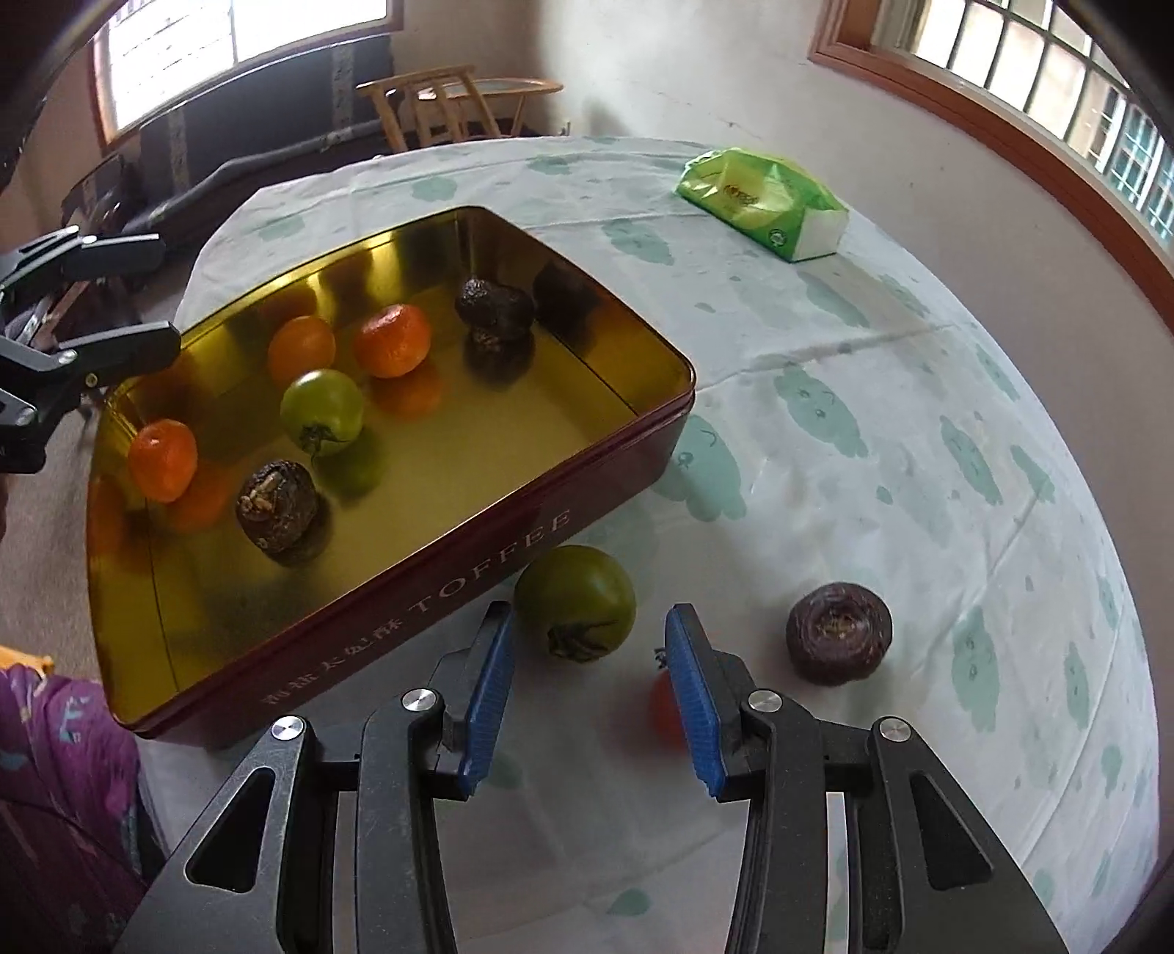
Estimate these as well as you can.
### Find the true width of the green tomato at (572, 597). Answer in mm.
36

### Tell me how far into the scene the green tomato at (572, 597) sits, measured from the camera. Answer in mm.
126

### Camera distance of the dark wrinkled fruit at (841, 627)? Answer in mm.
136

